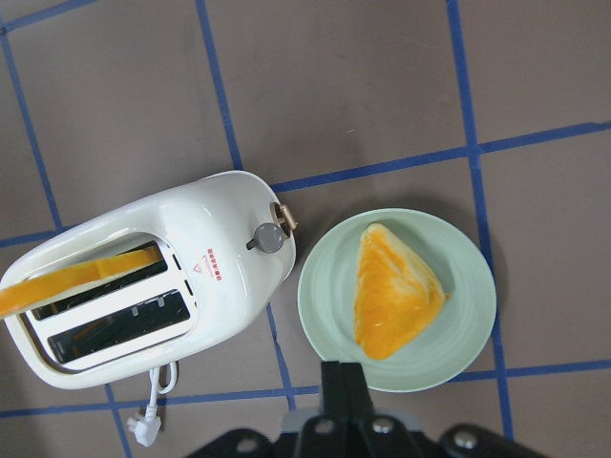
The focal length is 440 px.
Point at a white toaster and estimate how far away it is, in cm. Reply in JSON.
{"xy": [183, 304], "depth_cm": 34.5}
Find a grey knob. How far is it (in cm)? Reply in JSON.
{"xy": [268, 239], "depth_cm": 34.1}
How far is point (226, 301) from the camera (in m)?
0.33
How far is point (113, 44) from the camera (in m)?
0.48
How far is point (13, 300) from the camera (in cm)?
26.6
